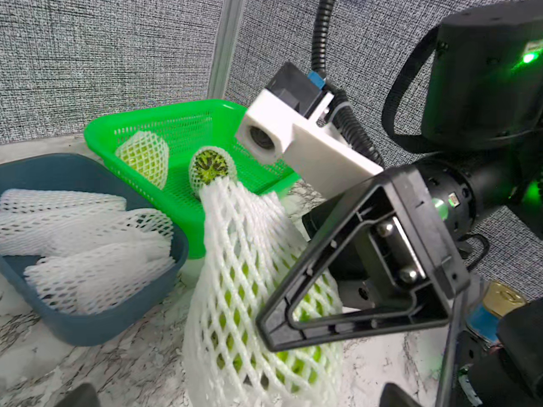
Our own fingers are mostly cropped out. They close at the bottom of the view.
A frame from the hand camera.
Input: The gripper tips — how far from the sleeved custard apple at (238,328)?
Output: I estimate 30 mm.
